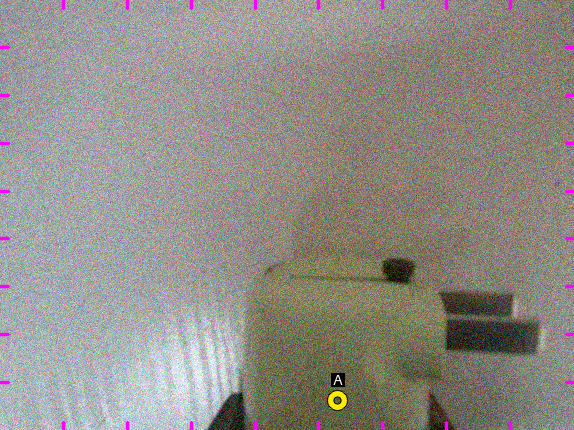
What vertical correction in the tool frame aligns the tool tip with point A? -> Shift 0.026 meters up to line up.
